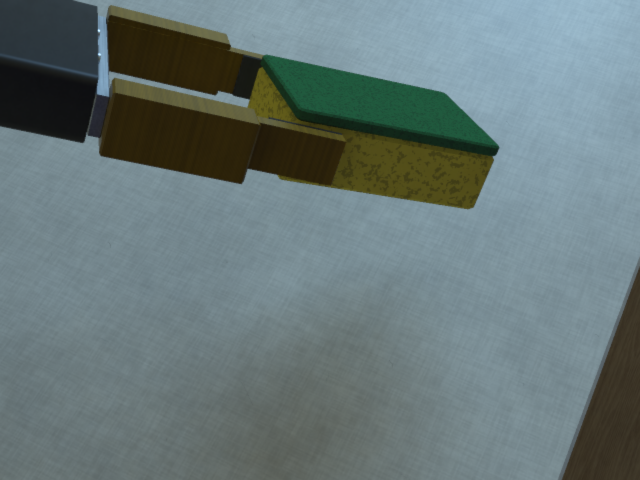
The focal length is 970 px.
The spot at pixel [148, 95] is how far from the camera? Give it in centimeters. -> Maybe 40.6 cm.
Where along the depth axis is the sponge at [381, 131], counting from the camera? Give it in centimeters. -> About 45.9 cm.
From the camera's point of view, which is nearer: the spot at pixel [197, 10] or the spot at pixel [421, 216]? -> That would be the spot at pixel [421, 216].
What's the front-to-back distance from the spot at pixel [394, 114] to the spot at pixel [608, 274], relative to the camera? Give it in centimeters. -> Around 9.2 cm, I think.
Compute the depth of the spot at pixel [479, 61] in camera coordinates. Give it in centimeters. -> Maybe 66.0 cm.
What is the direct line distance between the spot at pixel [479, 61] and the sponge at [381, 131]? Give it in centimeters. -> About 22.7 cm.
